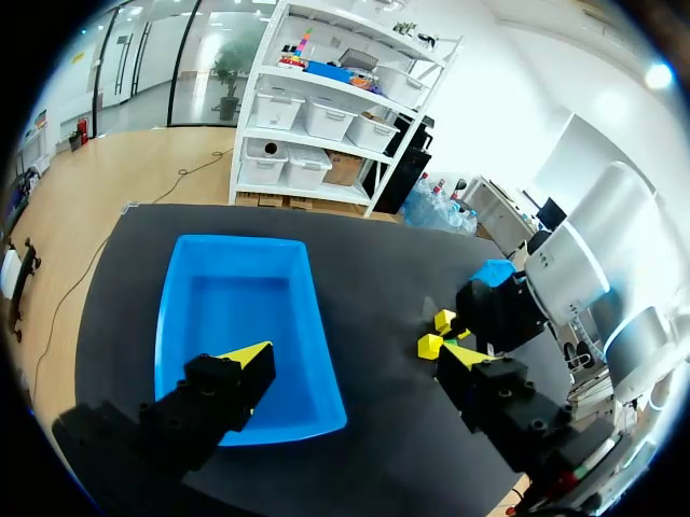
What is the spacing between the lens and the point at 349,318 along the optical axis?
32.9 centimetres

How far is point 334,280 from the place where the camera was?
36.5 centimetres

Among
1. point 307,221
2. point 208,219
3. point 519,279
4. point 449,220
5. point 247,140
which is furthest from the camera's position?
point 449,220

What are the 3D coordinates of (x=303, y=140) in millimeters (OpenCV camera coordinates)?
(-319, -756, 1226)

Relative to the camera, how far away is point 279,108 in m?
1.051

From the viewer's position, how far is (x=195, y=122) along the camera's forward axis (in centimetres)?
186.7

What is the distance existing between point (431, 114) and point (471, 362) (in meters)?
2.414

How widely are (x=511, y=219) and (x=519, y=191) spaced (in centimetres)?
100.4

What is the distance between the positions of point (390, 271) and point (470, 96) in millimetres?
2458

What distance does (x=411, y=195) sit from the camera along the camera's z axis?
198.1cm

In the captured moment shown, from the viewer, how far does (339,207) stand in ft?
5.968

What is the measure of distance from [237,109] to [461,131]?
263.8cm

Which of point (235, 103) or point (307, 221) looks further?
point (235, 103)

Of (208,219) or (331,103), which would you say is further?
(331,103)

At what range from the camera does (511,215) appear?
8.220ft

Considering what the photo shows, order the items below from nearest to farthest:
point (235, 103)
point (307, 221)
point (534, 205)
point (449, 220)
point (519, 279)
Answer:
point (519, 279) < point (307, 221) < point (449, 220) < point (235, 103) < point (534, 205)

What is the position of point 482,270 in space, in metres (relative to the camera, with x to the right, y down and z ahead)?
(0.319, 0.019, 0.507)

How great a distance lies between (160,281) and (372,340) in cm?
32.4

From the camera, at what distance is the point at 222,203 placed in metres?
1.333

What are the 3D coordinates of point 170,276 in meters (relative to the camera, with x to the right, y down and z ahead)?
(-0.197, 0.014, 0.183)

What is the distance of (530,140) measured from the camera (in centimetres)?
220.0

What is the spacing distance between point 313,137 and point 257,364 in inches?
56.80
